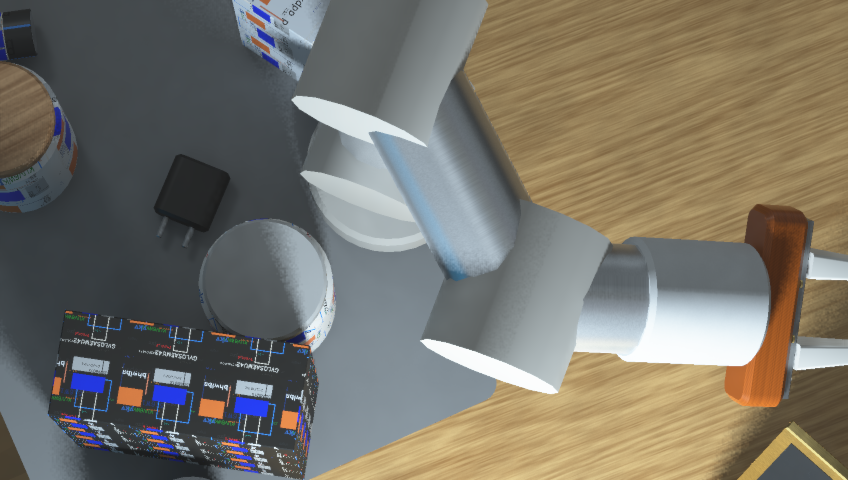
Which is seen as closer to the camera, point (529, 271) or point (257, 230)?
point (529, 271)

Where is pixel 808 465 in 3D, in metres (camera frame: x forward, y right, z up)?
(2.055, 0.239, -0.140)

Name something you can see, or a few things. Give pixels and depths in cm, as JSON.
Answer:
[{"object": "jar", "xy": [268, 284], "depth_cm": 215.4}, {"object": "charger", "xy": [190, 195], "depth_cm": 225.7}]

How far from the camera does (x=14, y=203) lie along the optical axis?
2231mm

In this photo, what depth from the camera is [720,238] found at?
227.2 centimetres

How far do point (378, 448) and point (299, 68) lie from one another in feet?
0.86

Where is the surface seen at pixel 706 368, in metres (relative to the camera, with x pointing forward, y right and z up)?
(2.258, 0.193, -0.088)

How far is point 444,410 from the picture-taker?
7.388 feet

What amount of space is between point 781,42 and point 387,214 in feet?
1.08

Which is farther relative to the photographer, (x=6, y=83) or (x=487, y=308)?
(x=6, y=83)

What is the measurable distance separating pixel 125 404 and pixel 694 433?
0.42m

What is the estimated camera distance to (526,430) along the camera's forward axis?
7.383 feet

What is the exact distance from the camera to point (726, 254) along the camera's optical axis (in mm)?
1954

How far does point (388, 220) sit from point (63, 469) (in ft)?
0.91

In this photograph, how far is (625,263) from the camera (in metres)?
1.93

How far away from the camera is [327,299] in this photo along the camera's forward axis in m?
2.17

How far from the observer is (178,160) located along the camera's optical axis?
7.421 ft

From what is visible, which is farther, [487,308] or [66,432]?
[66,432]
